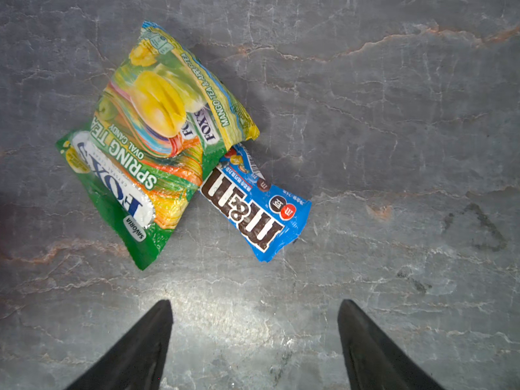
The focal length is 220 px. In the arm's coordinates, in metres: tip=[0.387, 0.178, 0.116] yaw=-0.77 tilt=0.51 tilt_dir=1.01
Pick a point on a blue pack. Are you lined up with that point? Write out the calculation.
Blue pack: at (268, 214)
Going straight down, the gripper lands at: (263, 256)
Error right in the image ≈ 0.005 m
Error up in the image ≈ 0.032 m
Image right, in the arm's axes = (cos(yaw), sin(yaw)) = (cos(-0.77), sin(-0.77)) = (0.718, -0.696)
Image up, in the arm's axes = (-sin(yaw), cos(yaw)) = (0.696, 0.718)
Move = error right * image right + error up * image up = 0.005 * (0.718, -0.696) + 0.032 * (0.696, 0.718) = (0.026, 0.019) m
Target = tip + move = (0.387, 0.178) + (0.026, 0.019) = (0.413, 0.197) m
Distance to move = sqrt(0.026^2 + 0.019^2) = 0.032 m
Lined up (within 0.02 m)? 0.032 >= 0.02, so no
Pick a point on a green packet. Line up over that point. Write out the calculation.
Green packet: at (169, 121)
Going straight down, the gripper lands at: (263, 256)
Error right in the image ≈ -0.068 m
Error up in the image ≈ 0.099 m
Image right, in the arm's axes = (cos(yaw), sin(yaw)) = (cos(-0.77), sin(-0.77)) = (0.718, -0.696)
Image up, in the arm's axes = (-sin(yaw), cos(yaw)) = (0.696, 0.718)
Move = error right * image right + error up * image up = -0.068 * (0.718, -0.696) + 0.099 * (0.696, 0.718) = (0.020, 0.118) m
Target = tip + move = (0.387, 0.178) + (0.020, 0.118) = (0.407, 0.296) m
Distance to move = sqrt(0.020^2 + 0.118^2) = 0.120 m
Lined up to begin with (within 0.02 m)? 0.120 >= 0.02, so no
